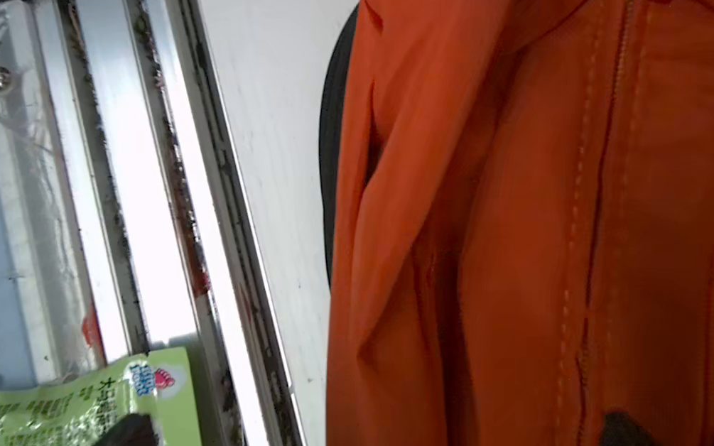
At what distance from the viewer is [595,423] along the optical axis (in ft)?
0.456

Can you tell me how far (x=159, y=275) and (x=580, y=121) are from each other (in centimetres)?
17.2

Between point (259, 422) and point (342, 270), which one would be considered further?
point (259, 422)

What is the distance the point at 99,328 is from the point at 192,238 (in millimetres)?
50

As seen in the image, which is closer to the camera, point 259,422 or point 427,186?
point 427,186

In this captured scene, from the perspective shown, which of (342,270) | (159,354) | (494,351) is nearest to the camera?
(342,270)

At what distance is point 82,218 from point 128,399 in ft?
0.236

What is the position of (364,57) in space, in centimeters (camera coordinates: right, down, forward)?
(0.2, -4.1, 12.1)

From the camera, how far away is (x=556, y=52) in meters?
0.138

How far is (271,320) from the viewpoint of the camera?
20.5cm

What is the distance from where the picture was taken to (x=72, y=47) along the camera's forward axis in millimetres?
210

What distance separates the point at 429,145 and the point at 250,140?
0.384ft

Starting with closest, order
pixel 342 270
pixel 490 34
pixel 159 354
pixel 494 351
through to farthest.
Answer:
pixel 490 34 < pixel 342 270 < pixel 494 351 < pixel 159 354

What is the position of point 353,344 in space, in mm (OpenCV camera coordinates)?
(0, 25, 113)

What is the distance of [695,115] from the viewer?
0.437 feet

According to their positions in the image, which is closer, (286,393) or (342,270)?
(342,270)

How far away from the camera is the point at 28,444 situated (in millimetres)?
193

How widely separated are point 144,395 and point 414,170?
0.493 ft

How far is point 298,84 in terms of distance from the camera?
19.8 centimetres

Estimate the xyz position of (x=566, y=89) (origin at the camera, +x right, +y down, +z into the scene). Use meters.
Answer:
(0.063, -0.038, 0.138)

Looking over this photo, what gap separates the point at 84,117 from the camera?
20.8 centimetres

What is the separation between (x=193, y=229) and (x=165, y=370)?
5.2 cm

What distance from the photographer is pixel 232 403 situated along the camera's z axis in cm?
20.9
